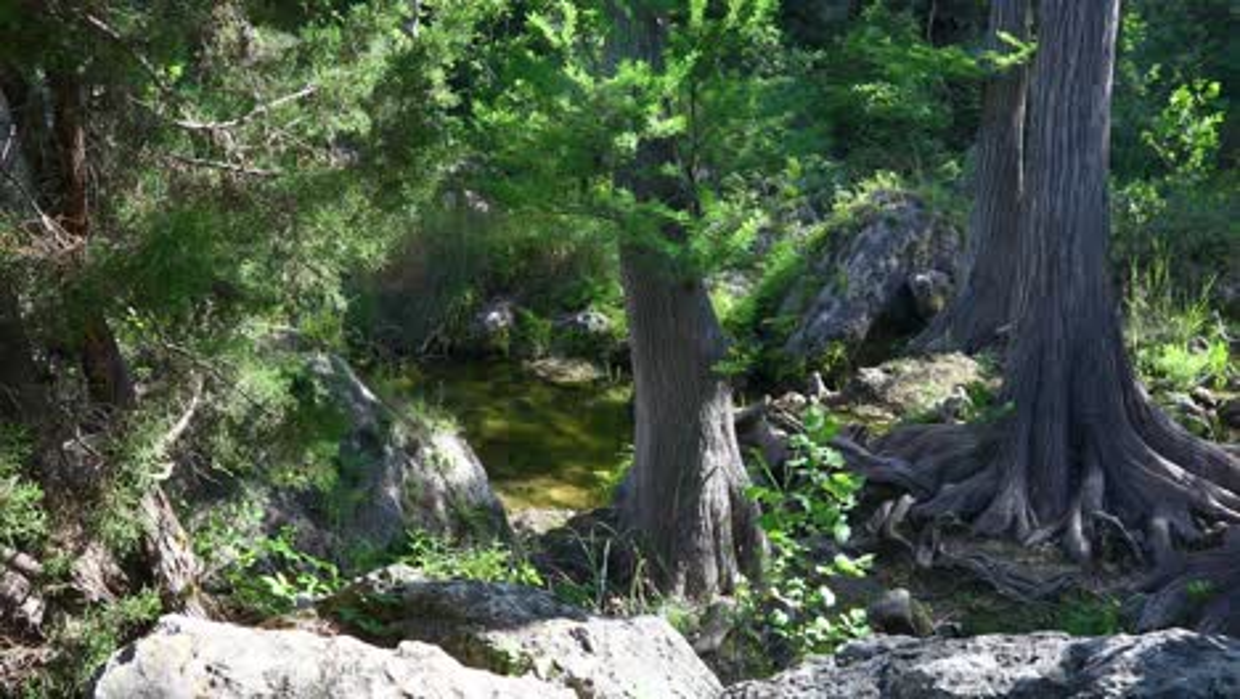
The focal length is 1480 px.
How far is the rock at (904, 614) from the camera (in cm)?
718.4
